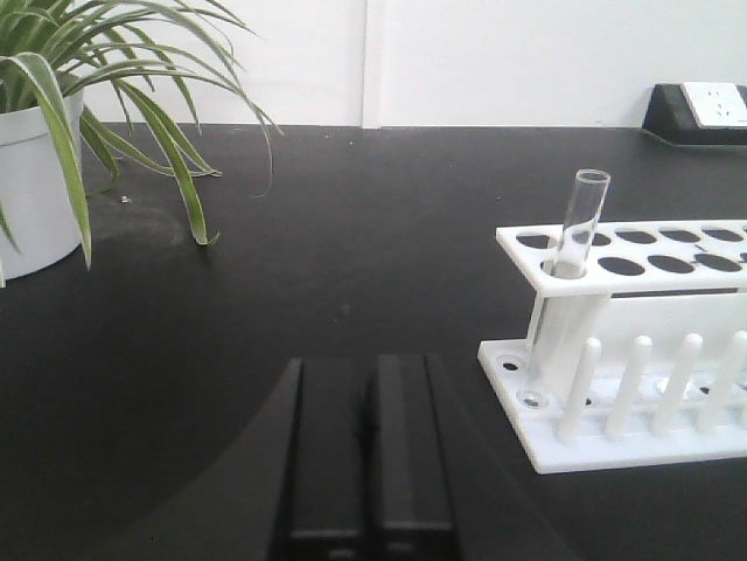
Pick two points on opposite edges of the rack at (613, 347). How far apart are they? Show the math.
True size ~ 14.0 cm
Opposite edges: (611, 222), (616, 466)
Size in pixels = sqrt((616 - 611)**2 + (466 - 222)**2) = 244 px
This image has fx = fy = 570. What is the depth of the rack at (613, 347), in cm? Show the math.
Depth = focal length * true size / size in pixels = 570 * 14.0 / 244 = 32.7 cm
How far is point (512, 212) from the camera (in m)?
0.601
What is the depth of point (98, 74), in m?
0.444
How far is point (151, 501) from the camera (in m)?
0.280
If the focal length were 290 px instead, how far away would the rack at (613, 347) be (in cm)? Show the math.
Depth = focal length * true size / size in pixels = 290 * 14.0 / 244 = 16.6 cm
